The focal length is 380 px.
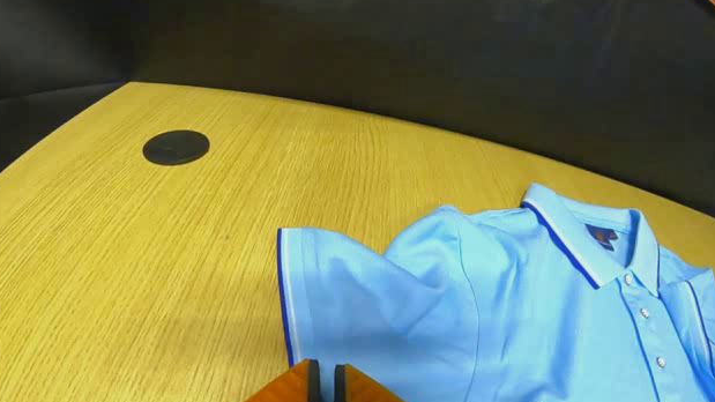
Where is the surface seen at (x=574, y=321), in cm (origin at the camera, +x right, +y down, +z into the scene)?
(14.0, 8.3, 19.5)

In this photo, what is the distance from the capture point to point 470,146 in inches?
14.32

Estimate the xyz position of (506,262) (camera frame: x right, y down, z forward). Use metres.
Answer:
(0.095, 0.043, 0.218)

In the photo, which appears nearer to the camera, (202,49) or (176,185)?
(176,185)

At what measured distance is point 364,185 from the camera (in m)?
0.272

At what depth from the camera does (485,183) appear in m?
0.313

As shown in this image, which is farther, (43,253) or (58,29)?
(58,29)

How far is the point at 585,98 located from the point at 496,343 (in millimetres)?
309

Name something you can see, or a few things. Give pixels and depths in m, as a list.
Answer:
- light-blue shirt [576,355]: 0.173 m

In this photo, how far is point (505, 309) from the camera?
0.195m

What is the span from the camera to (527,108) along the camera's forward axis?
345 mm

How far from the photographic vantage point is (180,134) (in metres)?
0.273

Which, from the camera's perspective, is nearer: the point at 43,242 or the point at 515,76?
the point at 43,242

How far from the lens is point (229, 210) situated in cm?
22.0

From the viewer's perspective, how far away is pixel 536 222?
276 millimetres

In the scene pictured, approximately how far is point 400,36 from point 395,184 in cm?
15.8

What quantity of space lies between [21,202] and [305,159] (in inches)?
8.73

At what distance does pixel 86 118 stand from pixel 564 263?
0.432m
